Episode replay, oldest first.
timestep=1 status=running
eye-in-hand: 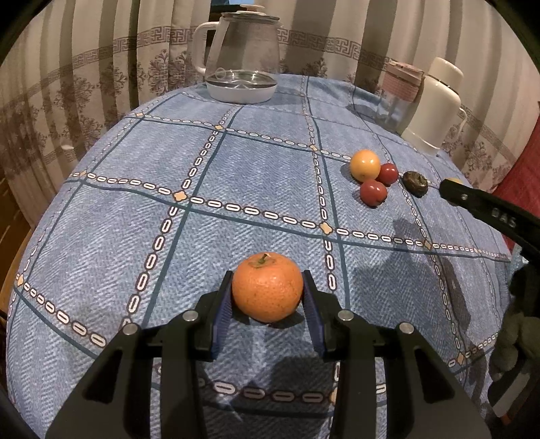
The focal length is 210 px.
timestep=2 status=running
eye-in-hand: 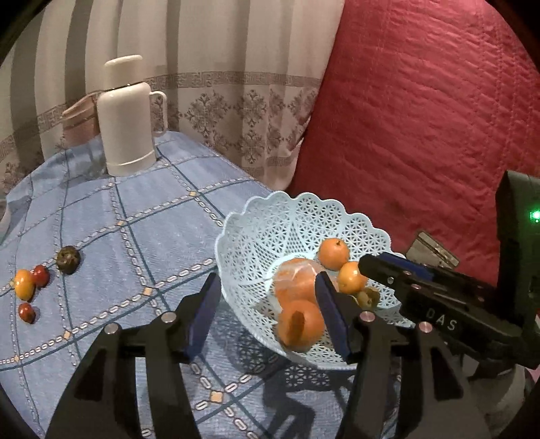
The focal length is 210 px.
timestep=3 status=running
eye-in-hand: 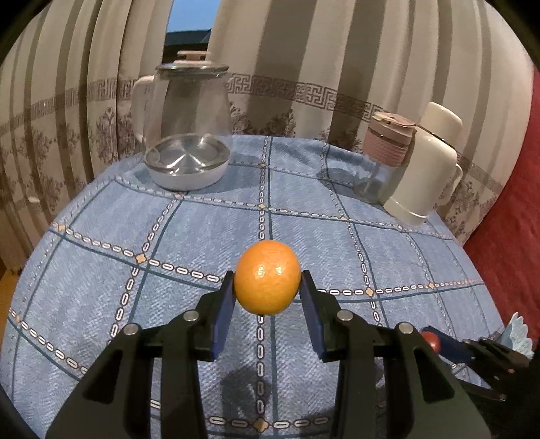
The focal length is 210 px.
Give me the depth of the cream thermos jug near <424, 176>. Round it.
29 centimetres
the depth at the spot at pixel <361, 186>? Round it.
40 centimetres
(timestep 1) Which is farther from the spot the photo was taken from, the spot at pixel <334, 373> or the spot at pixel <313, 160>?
the spot at pixel <313, 160>
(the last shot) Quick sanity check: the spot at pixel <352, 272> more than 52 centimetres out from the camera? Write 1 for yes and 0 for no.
0
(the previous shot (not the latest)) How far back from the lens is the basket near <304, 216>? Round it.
27 centimetres
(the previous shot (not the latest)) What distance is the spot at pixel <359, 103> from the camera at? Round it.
79 centimetres
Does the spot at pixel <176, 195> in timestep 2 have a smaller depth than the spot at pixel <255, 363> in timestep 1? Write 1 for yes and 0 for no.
0
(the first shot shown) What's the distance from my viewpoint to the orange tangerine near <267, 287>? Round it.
9 centimetres
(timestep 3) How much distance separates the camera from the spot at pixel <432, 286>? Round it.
23 centimetres
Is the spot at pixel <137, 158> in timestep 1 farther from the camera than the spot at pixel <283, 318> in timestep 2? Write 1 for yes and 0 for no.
1
